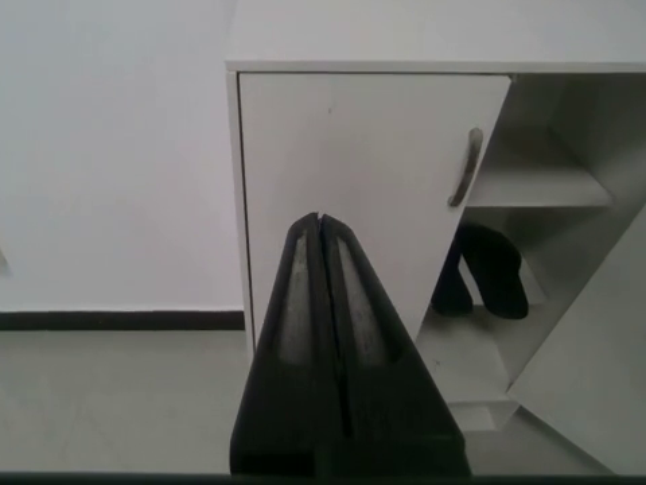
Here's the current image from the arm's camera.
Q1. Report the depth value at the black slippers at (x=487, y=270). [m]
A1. 0.854 m

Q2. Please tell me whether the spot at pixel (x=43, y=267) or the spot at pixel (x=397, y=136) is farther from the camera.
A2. the spot at pixel (x=43, y=267)

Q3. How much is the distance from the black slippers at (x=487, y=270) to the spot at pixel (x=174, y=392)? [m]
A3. 0.740 m

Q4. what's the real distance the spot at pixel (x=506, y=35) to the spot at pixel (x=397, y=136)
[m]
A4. 0.148 m

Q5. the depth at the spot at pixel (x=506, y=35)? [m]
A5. 0.462 m

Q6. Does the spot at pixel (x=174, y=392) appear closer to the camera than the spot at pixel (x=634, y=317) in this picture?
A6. no

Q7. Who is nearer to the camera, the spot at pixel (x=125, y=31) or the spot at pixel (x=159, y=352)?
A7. the spot at pixel (x=125, y=31)

